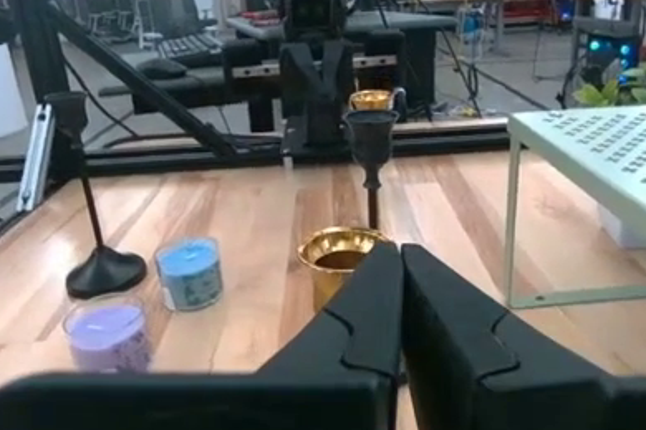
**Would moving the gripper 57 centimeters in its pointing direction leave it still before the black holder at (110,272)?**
no

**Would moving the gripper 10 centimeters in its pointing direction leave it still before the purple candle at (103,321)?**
yes

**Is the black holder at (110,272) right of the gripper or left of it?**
left

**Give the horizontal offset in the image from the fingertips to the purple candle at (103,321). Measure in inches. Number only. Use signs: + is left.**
6.9

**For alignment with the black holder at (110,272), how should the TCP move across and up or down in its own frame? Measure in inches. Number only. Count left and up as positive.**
(8.6, -7.4)

